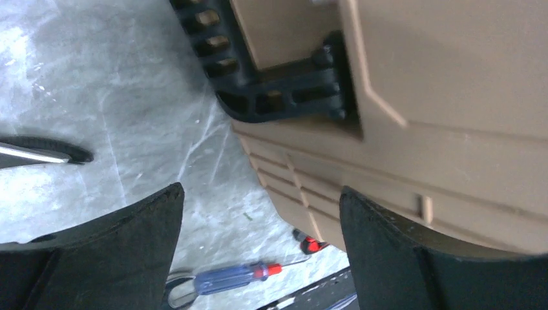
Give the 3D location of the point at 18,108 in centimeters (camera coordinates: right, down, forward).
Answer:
(-15.3, -2.9, 16.5)

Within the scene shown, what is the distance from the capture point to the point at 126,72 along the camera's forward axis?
19.1 centimetres

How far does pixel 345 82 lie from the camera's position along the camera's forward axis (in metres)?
0.119

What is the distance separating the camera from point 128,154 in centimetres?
20.9

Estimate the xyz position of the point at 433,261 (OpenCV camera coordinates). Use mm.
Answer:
(36, 24, 62)

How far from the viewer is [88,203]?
0.203m

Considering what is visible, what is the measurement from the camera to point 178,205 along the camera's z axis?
0.137m

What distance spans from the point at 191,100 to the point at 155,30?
0.055 m

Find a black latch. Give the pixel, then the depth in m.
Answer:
(284, 97), 0.134 m

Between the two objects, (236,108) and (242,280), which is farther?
(242,280)

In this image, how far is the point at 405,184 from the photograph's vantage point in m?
0.127

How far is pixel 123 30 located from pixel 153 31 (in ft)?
0.063

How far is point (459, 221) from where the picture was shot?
119 millimetres

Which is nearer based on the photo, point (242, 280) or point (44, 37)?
point (44, 37)

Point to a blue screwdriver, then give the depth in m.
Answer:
(226,279), 0.290 m

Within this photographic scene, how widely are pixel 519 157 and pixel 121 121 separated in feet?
0.718

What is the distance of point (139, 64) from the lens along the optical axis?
195mm

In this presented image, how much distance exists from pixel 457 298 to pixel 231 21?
0.446ft

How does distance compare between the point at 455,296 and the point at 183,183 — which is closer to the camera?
the point at 455,296
